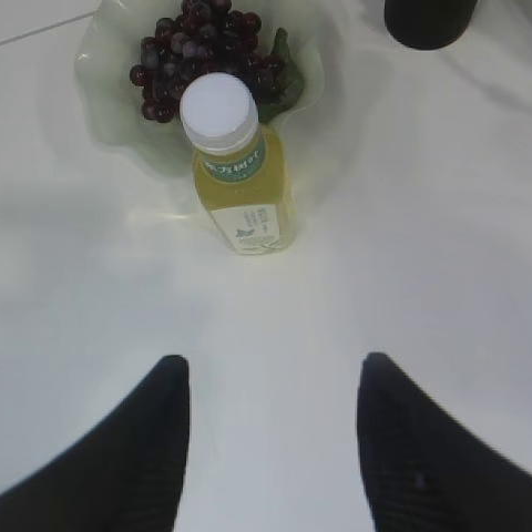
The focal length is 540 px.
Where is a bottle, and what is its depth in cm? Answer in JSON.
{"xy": [243, 187], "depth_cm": 33.9}
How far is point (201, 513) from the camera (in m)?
0.424
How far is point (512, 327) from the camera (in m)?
0.434
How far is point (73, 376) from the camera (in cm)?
46.5
